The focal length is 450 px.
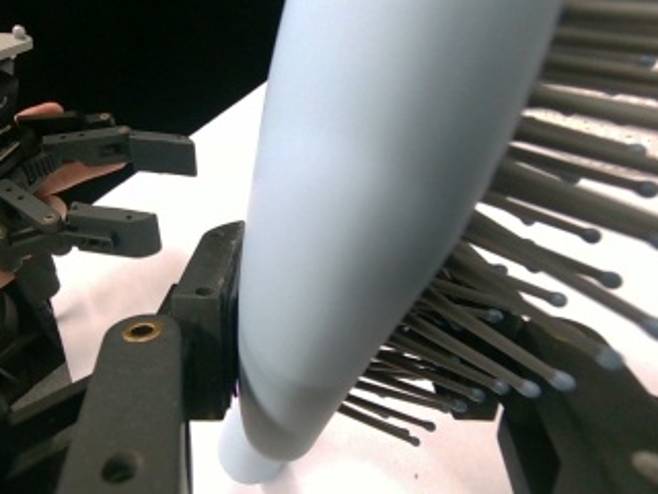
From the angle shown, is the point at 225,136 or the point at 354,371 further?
the point at 225,136

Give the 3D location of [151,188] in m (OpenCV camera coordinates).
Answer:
(-0.189, -0.062, 0.460)

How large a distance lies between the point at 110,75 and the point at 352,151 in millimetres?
1047

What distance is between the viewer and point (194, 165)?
266 mm

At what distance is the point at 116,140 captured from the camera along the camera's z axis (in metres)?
0.247

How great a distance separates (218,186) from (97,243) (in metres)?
0.221

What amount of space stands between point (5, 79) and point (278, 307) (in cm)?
22.7

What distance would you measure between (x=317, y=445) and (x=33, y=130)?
0.747ft

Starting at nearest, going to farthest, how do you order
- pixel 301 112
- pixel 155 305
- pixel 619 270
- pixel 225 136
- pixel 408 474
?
pixel 301 112, pixel 408 474, pixel 619 270, pixel 155 305, pixel 225 136

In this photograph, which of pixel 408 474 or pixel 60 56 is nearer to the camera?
pixel 408 474

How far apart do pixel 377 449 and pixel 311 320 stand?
15.4cm

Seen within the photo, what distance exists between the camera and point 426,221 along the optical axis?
0.173 feet

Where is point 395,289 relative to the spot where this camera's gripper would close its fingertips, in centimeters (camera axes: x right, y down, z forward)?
(0.9, -0.1, -5.3)

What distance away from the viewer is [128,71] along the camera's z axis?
931 millimetres

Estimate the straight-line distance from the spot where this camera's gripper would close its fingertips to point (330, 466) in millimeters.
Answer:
123

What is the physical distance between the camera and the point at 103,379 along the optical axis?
6.0cm

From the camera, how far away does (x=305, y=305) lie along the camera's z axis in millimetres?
62

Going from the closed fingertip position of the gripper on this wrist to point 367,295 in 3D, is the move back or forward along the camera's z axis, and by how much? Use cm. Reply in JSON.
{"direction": "back", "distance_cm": 5.3}

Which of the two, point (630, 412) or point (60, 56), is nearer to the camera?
point (630, 412)

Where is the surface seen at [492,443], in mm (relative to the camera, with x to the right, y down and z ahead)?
(64, 78, 182)

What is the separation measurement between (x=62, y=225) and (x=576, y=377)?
20.2cm

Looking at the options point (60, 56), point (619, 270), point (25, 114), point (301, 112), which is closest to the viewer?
point (301, 112)

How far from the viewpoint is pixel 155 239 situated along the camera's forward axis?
20.2 centimetres

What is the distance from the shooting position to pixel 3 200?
19.7 centimetres

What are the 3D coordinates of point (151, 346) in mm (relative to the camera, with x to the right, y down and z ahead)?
(-27, 15, 67)

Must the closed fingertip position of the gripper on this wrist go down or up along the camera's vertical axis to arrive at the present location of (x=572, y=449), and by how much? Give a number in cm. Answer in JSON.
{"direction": "down", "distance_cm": 1.9}

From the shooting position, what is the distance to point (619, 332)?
19.7 centimetres
